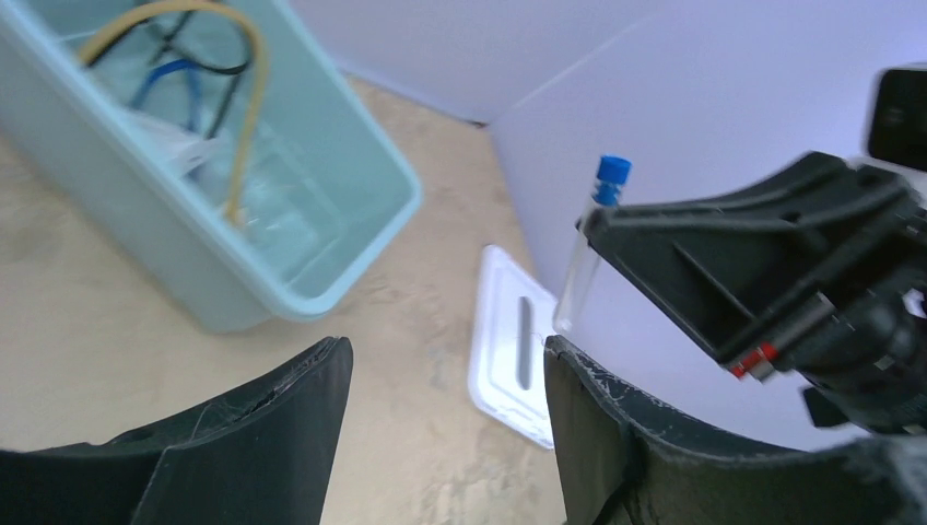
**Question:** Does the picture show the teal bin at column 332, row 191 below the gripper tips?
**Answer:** No.

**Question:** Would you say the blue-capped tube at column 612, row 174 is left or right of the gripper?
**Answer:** Right.

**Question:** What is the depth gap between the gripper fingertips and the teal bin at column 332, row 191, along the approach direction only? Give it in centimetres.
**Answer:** 31.0 cm.

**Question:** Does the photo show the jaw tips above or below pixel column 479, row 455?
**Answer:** Above.

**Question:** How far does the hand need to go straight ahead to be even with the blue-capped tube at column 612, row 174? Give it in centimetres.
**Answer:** 8.5 cm.

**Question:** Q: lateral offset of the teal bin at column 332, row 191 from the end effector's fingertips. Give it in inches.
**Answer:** 5.4 in to the left.

